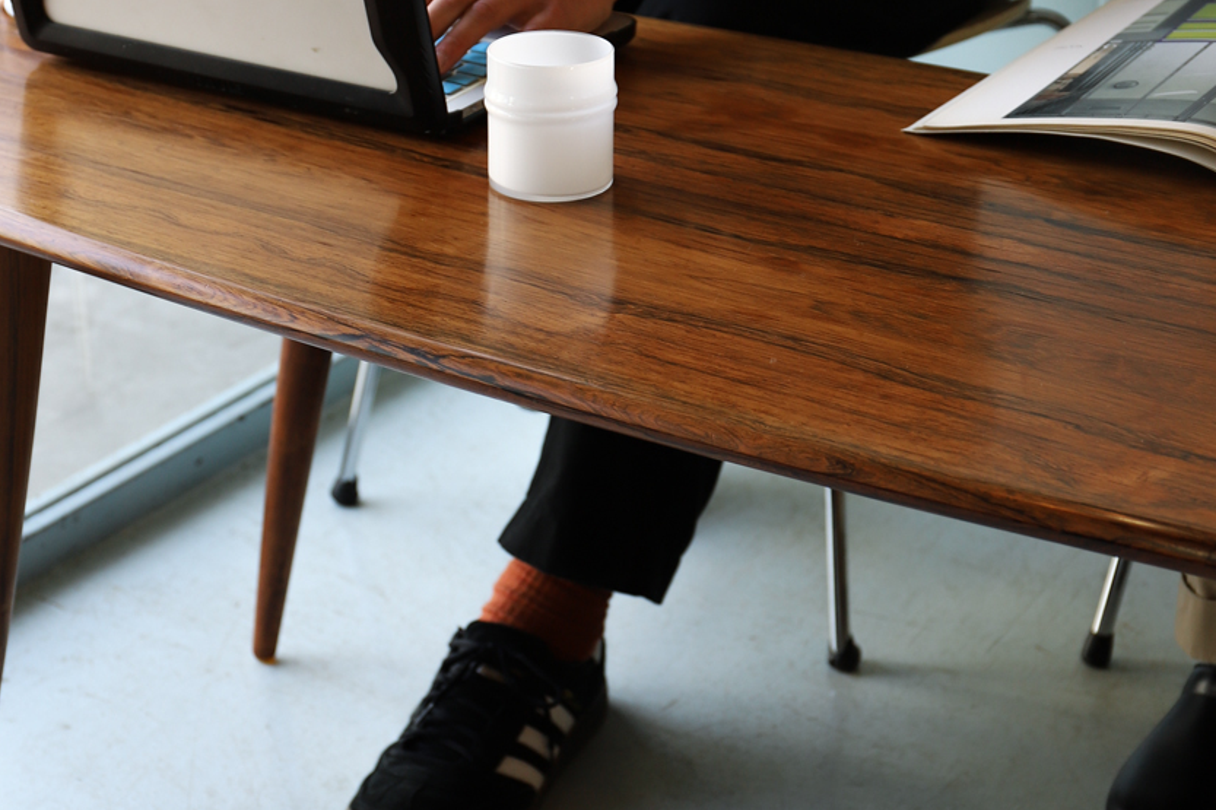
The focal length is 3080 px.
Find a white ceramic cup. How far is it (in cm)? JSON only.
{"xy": [551, 116], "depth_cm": 166.6}
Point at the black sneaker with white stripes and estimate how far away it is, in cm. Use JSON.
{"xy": [479, 747], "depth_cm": 219.1}
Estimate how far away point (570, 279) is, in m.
1.605
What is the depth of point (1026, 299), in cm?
157.6
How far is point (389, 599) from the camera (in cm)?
252.1
